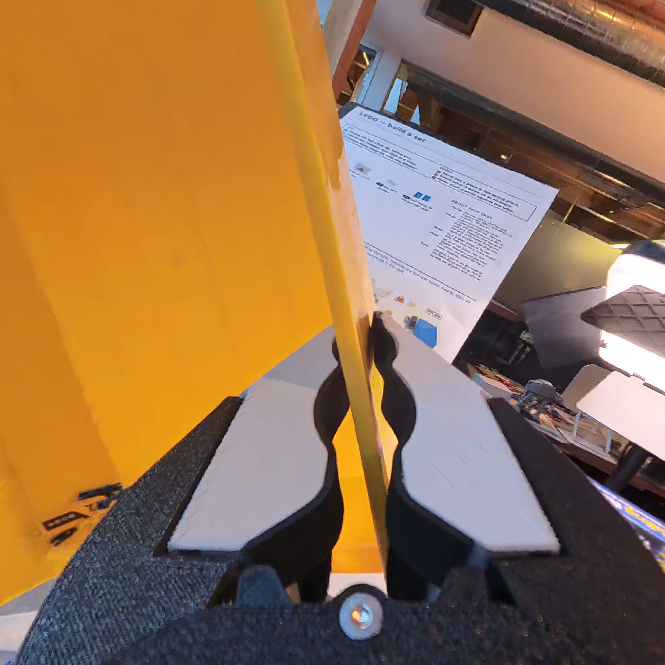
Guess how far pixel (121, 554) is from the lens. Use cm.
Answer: Roughly 6 centimeters
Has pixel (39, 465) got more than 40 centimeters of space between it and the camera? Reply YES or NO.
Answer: NO
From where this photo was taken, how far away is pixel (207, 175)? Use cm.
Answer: Roughly 20 centimeters
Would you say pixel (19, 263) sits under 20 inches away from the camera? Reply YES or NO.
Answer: YES
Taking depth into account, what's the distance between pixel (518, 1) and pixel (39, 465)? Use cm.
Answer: Roughly 331 centimeters
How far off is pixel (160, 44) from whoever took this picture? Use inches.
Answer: Roughly 7 inches
